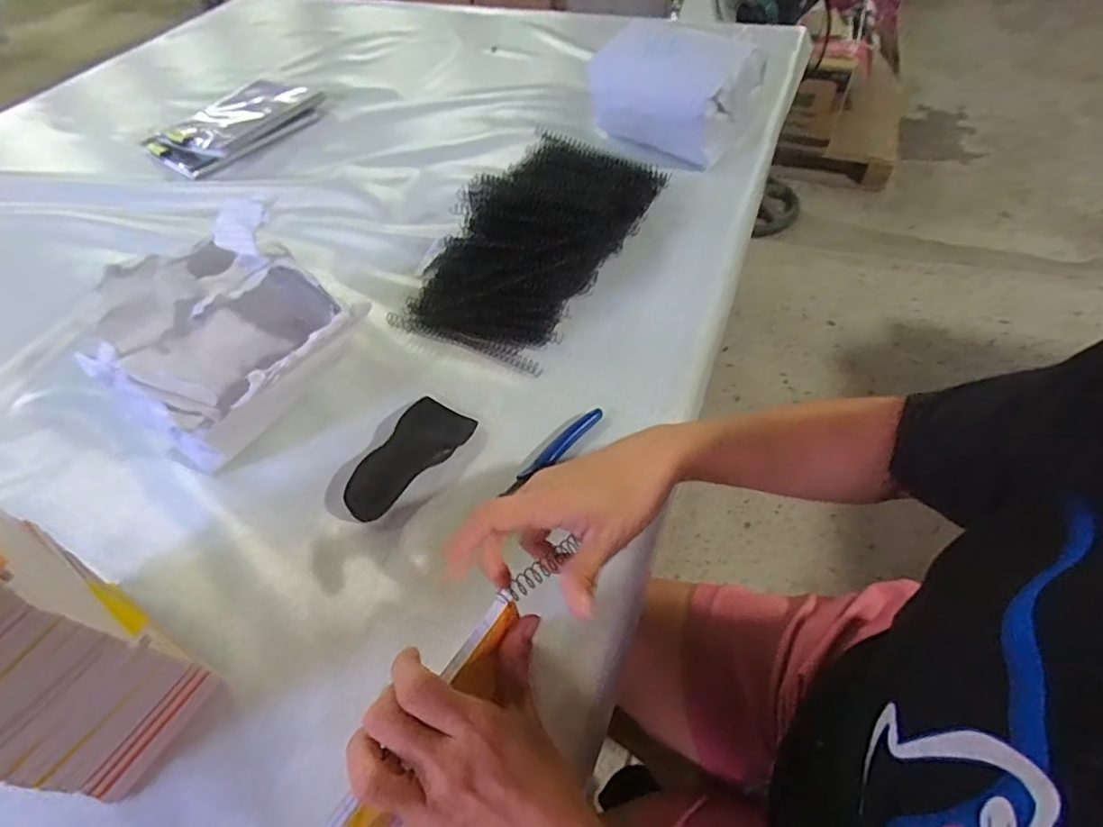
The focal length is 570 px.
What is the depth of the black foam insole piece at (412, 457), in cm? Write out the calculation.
Edges: (348, 512), (460, 413)
True size ≈ 12.4 cm
Apparent size = √((460 - 348)² + (512 - 413)²) = 149 px
Depth = focal length × true size / apparent size = 570 × 12.4 / 149 = 47.4 cm
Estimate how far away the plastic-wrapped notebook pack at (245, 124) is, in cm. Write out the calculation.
Edges: (162, 163), (310, 88)
True size ≈ 25.5 cm
Apparent size = √((310 - 162)² + (163 - 88)²) = 166 px
Depth = focal length × true size / apparent size = 570 × 25.5 / 166 = 87.6 cm
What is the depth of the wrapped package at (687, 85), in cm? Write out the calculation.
Edges: (589, 64), (751, 118)
True size ≈ 22.1 cm
Apparent size = √((751 - 589)² + (118 - 64)²) = 171 px
Depth = focal length × true size / apparent size = 570 × 22.1 / 171 = 73.7 cm
